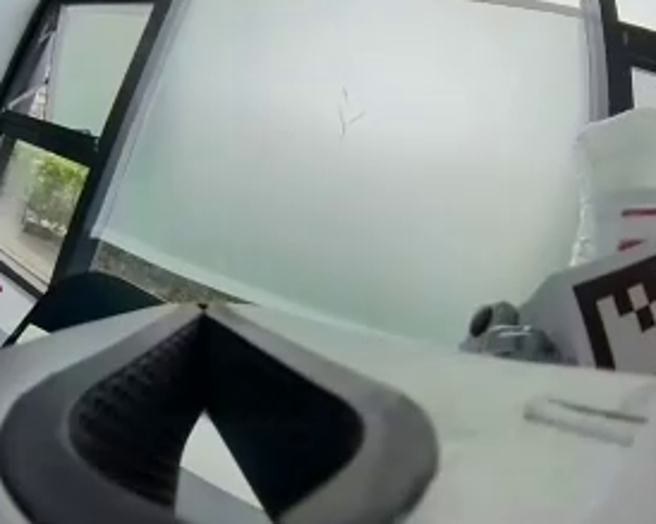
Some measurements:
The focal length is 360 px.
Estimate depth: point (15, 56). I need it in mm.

1131 mm

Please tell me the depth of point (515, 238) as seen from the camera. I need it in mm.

1111 mm

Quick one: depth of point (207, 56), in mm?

1159 mm

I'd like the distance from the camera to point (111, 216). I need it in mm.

1219 mm

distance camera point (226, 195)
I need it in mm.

1176 mm

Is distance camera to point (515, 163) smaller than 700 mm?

no

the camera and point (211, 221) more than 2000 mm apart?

no

